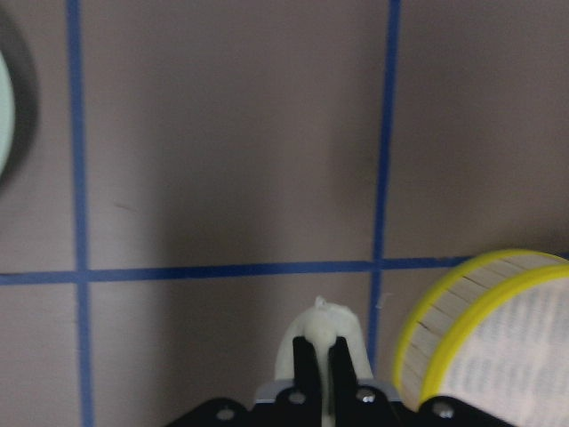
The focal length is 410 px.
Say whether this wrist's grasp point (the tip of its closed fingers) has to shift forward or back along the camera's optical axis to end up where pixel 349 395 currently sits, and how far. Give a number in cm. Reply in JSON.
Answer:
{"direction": "back", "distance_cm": 4.5}

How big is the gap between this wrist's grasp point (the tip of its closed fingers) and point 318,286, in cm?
19.2

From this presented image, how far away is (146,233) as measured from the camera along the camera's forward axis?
1.067 ft

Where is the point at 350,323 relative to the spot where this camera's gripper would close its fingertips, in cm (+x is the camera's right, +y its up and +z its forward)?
(1.3, 1.5, 0.2)

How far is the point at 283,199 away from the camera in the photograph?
0.337 metres

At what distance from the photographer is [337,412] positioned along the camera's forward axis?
0.110 meters

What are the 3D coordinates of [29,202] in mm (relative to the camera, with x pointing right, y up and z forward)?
(-194, 8, 308)

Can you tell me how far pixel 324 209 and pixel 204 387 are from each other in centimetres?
18.2

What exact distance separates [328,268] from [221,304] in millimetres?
95

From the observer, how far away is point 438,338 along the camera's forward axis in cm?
34.3

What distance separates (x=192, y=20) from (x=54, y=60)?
10.4 cm

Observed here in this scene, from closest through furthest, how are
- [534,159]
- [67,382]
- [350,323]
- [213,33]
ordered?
[350,323], [213,33], [67,382], [534,159]

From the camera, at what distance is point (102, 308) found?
0.328 meters

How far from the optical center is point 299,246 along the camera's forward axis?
34.5cm

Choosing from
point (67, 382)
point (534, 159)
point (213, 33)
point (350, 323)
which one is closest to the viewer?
point (350, 323)

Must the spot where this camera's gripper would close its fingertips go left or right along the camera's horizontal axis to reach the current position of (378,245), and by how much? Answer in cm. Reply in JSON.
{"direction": "right", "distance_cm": 6.6}

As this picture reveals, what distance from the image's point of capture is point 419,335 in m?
0.362

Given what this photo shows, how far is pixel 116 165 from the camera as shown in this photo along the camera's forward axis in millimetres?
314

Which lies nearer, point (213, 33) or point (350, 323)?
point (350, 323)

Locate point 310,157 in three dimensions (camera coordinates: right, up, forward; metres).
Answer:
(0.018, 0.045, 0.336)

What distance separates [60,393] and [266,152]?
25.7 centimetres

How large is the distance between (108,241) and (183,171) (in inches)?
3.16

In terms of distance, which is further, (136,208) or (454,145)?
(454,145)

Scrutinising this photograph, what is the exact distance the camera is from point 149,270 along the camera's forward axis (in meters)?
0.330

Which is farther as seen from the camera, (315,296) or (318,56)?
(315,296)

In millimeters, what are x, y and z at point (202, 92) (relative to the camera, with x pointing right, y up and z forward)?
(-66, 92, 317)
